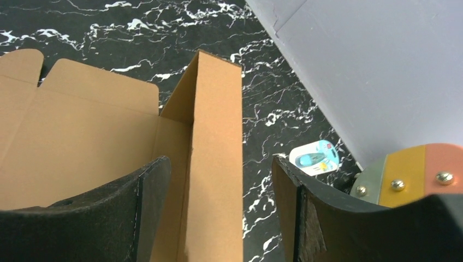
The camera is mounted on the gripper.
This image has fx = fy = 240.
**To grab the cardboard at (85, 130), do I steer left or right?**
left

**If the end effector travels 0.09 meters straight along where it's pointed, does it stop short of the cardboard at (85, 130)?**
Yes

